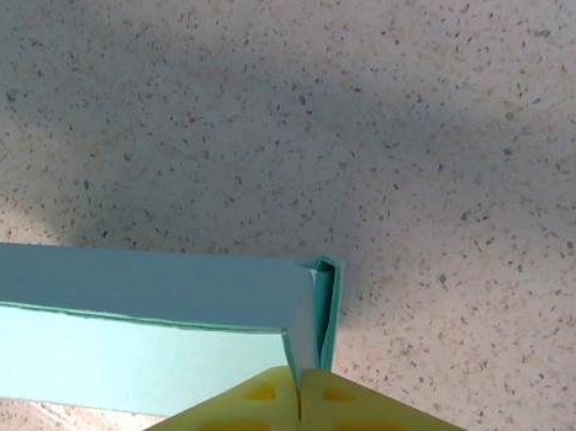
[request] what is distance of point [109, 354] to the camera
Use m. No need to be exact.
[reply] 0.11 meters
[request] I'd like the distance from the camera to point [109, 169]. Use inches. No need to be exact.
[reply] 10 inches
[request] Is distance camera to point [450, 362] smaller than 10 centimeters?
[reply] No
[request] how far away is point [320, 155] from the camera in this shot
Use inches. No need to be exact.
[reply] 9 inches
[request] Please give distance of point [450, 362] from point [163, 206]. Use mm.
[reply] 160 millimeters
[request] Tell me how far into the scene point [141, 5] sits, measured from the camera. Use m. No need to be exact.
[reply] 0.27 meters
